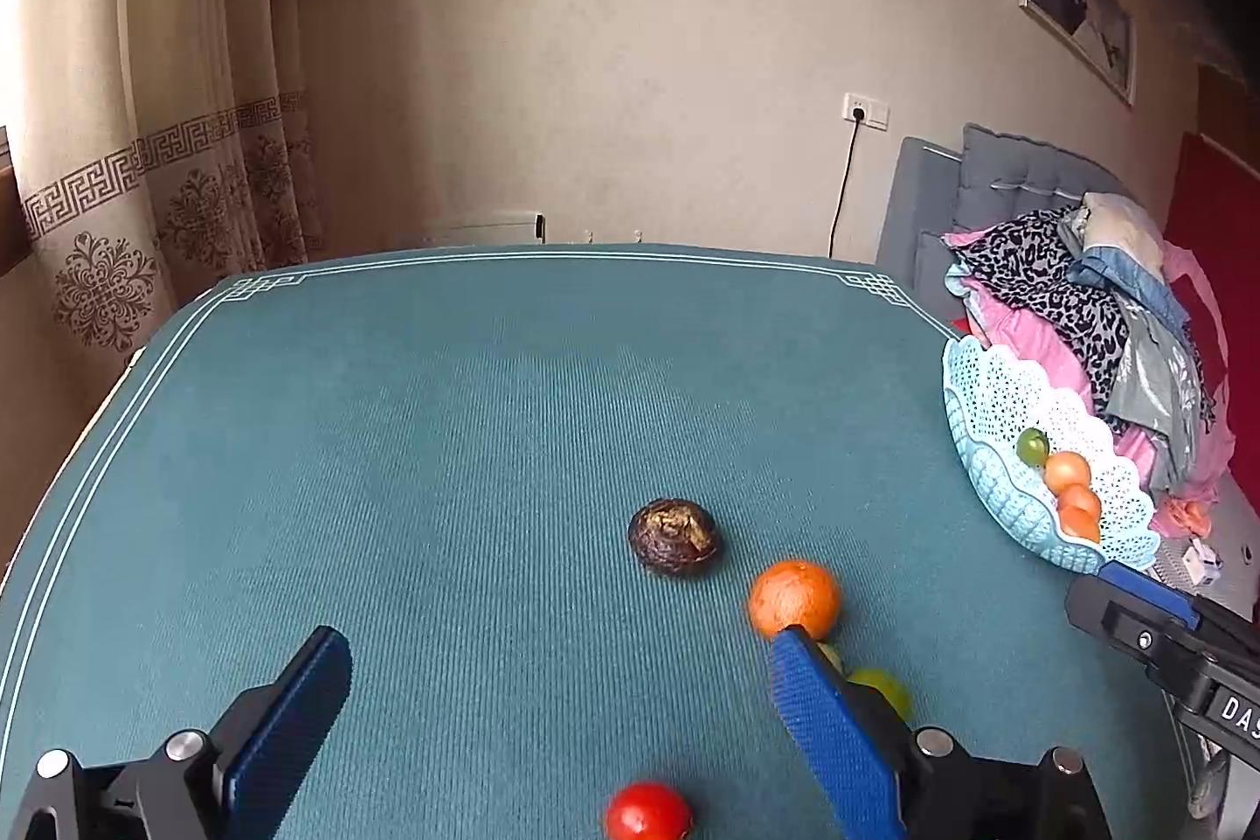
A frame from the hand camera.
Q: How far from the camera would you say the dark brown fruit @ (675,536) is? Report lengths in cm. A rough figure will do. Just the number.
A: 22
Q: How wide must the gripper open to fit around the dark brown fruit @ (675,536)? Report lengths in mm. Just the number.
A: 36
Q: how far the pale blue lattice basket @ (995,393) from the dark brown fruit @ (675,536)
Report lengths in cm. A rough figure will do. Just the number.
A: 32
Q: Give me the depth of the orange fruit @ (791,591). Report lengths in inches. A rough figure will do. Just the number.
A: 8
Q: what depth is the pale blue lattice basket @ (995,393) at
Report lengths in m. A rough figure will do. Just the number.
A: 0.31
